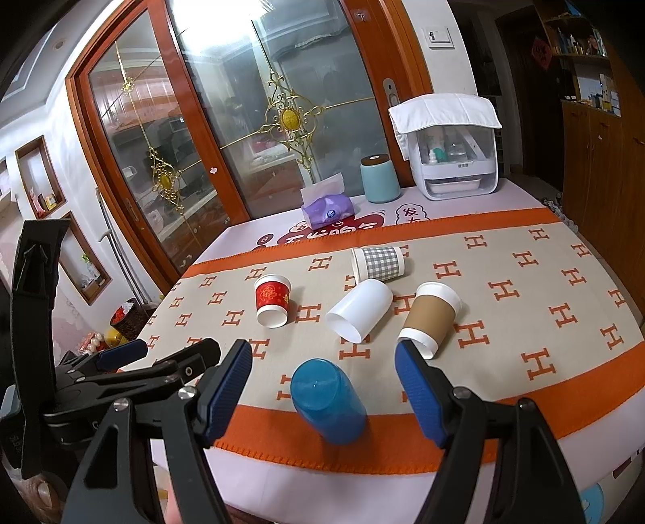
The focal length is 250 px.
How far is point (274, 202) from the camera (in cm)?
95.1
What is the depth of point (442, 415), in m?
0.069
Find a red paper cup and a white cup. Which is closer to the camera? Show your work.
Red paper cup: pixel (272, 290), depth ≈ 43.3 cm
White cup: pixel (361, 308), depth ≈ 34.3 cm
Compare the depths: 34.3 < 43.3
Closer to the camera: white cup
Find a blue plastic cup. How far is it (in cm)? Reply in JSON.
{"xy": [325, 399], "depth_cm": 20.1}
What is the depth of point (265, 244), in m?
0.738
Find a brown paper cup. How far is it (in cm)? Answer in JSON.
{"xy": [435, 308], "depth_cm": 28.7}
